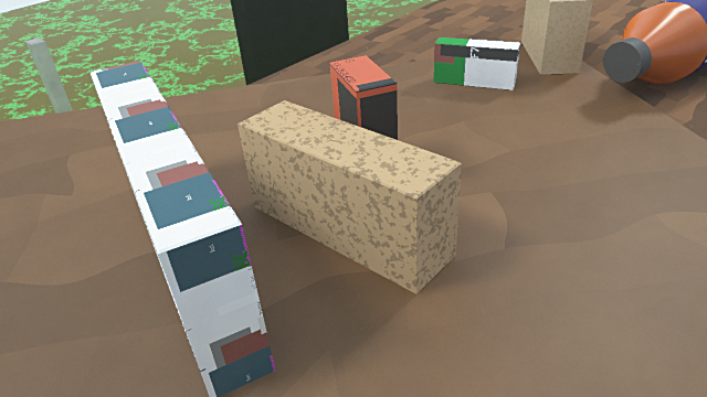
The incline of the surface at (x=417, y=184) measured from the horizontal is 0°.
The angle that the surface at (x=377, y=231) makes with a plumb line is 0°.
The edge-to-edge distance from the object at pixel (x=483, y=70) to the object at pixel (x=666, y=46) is 6.2 cm.
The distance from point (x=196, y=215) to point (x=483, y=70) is 31.7 cm.
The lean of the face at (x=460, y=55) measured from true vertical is 0°.
